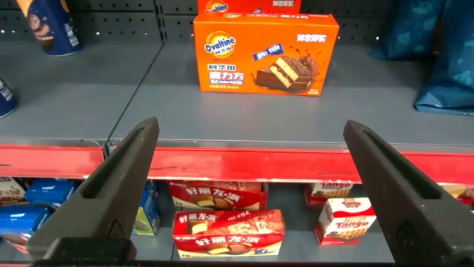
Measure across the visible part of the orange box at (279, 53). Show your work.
Real size ≈ 18.0 cm
Opposite edges: (196, 52), (331, 55)
Size in pixels = sqrt((331 - 196)^2 + (55 - 52)^2) = 135 px
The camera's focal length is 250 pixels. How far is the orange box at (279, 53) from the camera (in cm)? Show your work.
Distance = focal length * real size / size in pixels = 250 * 18.0 / 135 = 33.3 cm
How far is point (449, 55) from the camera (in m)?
0.338
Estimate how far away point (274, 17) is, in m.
0.312
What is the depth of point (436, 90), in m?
0.342
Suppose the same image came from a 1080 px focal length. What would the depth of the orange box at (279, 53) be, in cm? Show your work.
Distance = focal length * real size / size in pixels = 1080 * 18.0 / 135 = 144.0 cm
